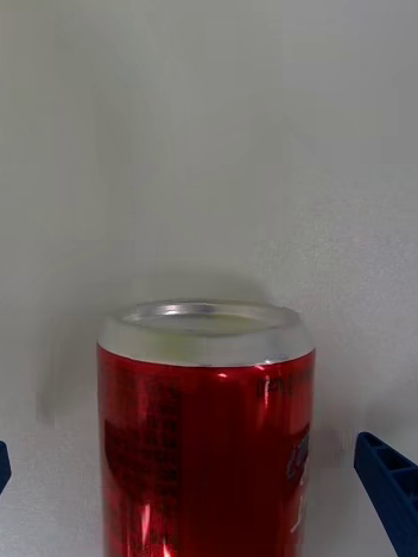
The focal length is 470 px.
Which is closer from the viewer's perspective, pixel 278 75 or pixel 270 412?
pixel 270 412

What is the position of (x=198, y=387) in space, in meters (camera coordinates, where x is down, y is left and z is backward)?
(0.022, 0.002, -0.091)

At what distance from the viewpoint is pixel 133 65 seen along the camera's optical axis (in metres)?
0.132

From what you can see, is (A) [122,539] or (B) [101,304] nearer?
(A) [122,539]

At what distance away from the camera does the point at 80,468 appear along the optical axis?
0.142 meters

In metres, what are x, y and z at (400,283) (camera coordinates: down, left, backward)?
(0.002, -0.055, -0.136)

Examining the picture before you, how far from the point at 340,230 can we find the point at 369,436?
60mm

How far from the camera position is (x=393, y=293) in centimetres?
13.6

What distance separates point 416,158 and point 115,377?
0.100 meters

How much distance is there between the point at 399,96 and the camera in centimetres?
13.1

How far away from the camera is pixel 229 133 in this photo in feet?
0.438

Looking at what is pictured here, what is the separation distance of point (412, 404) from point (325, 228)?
0.059 metres

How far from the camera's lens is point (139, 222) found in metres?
0.136

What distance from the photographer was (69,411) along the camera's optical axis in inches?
5.56

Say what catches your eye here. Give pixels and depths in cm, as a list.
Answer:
- red can (206,495): 9.3 cm

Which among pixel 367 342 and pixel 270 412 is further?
pixel 367 342

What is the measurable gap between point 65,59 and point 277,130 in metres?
0.062

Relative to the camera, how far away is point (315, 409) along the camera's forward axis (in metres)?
0.140
